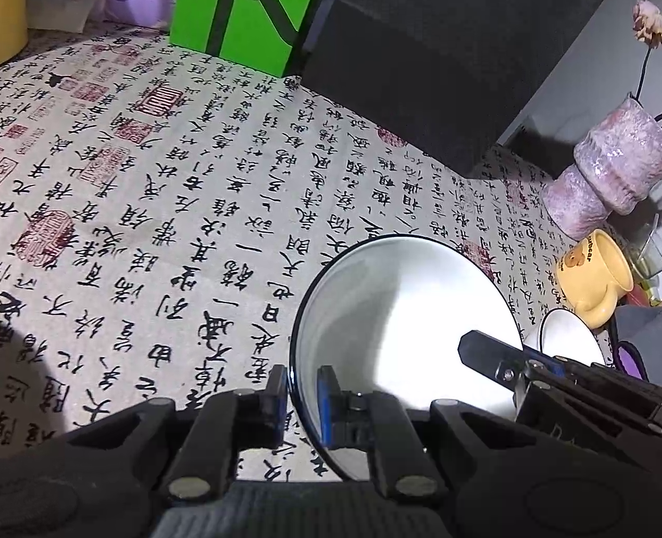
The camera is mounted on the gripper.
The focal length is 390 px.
In camera coordinates, pixel <154, 38> has a depth of 45.8 centimetres.
Of pixel <286, 276> and the large white bowl @ <400, 318>, the camera is closer to the large white bowl @ <400, 318>.
The 3D distance between the calligraphy tablecloth @ <140, 224> and the large white bowl @ <400, 318> comes to 22.4 centimetres.
The distance separating pixel <167, 234> and pixel <435, 7> is roughly 38.6 centimetres.
The estimated depth of the calligraphy tablecloth @ <140, 224> from the camera is 29.4 centimetres.
